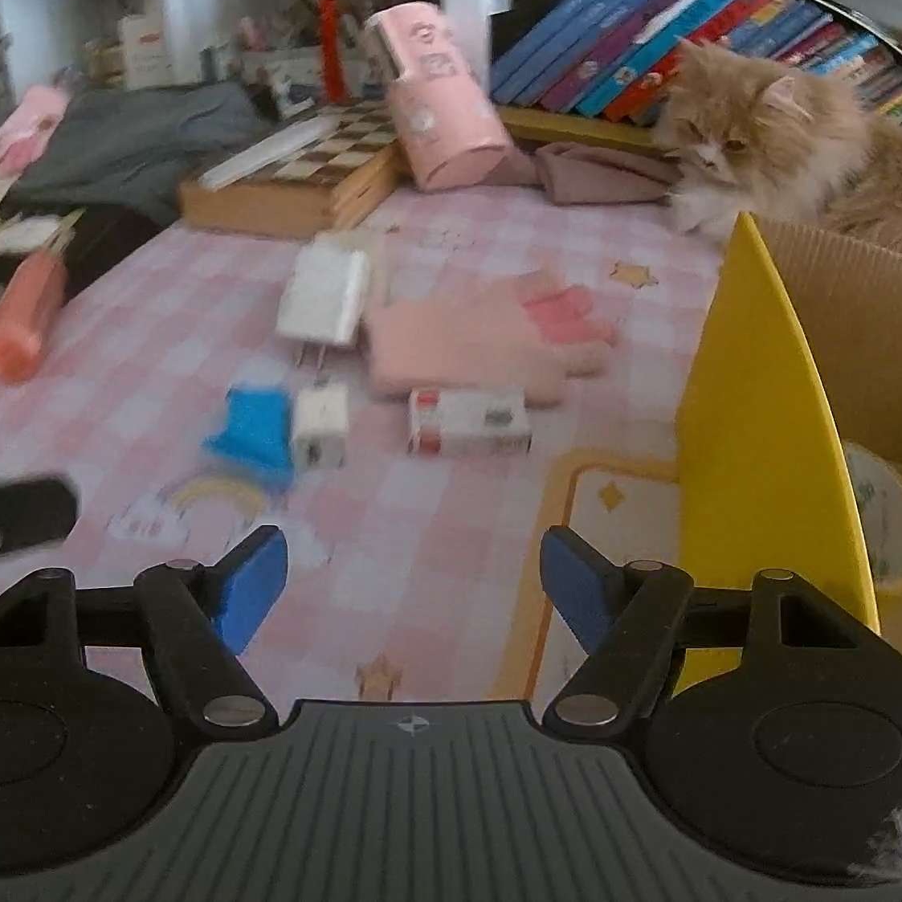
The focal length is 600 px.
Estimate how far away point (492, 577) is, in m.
0.228
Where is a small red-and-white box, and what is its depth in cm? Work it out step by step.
Location: (467, 422)
Edges: (409, 422), (529, 422)
Size in pixels = 529 - 409 = 120 px
Real size: about 5.5 cm
Depth = focal length * real size / size in pixels = 600 * 5.5 / 120 = 27.5 cm
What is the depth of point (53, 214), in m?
0.492
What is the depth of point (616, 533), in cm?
24.0
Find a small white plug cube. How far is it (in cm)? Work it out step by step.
Location: (319, 426)
Edges: (319, 385), (319, 465)
Size in pixels = 465 - 385 = 80 px
Real size: about 3.6 cm
Depth = focal length * real size / size in pixels = 600 * 3.6 / 80 = 27.0 cm
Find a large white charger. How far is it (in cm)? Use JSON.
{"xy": [327, 301], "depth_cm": 31.4}
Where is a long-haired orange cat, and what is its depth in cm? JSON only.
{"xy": [831, 157], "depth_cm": 35.0}
